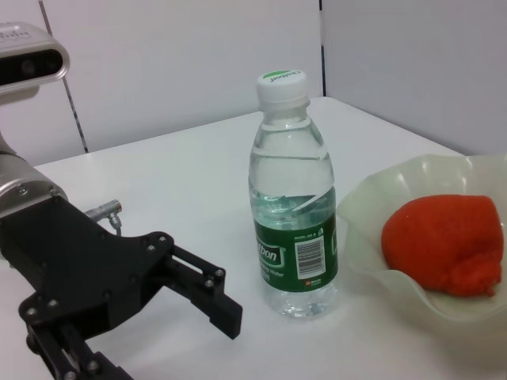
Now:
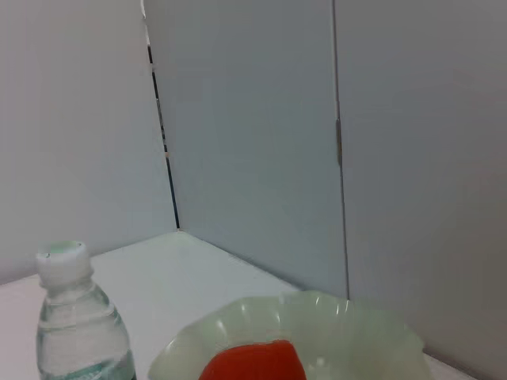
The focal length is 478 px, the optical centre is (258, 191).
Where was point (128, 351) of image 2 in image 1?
[332, 188]
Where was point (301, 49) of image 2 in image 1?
out of view
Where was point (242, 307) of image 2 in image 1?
[424, 164]
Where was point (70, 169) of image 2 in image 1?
[226, 25]
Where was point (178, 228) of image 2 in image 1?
[324, 95]
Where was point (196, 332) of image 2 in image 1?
[376, 183]
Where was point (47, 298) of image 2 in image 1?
[262, 123]
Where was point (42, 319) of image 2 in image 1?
[256, 144]
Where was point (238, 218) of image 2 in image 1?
[401, 79]
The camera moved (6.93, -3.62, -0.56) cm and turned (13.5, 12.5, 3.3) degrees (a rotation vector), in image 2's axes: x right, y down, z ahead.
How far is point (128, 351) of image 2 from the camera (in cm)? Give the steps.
Same point in image 1: (332, 188)
Lens distortion: small
With the camera's turn undone = (332, 188) rotated by (-13.5, -12.5, -3.3) degrees = (230, 301)
Parallax in x = 230 - 128 = 102 px
Pixels from centre = 230 - 258 = -28 px
Depth = (focal length × move right - pixels from centre × move ahead) / parallax = (478 × 6.93 - (-28) × (-0.56)) / 102 = (3312.54 - 15.68) / 102 = 3296.86 / 102 = 32.3 cm
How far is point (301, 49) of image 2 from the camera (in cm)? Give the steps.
Same point in image 1: out of view, so can't triangulate
Depth by eye ≈ 50.2 cm
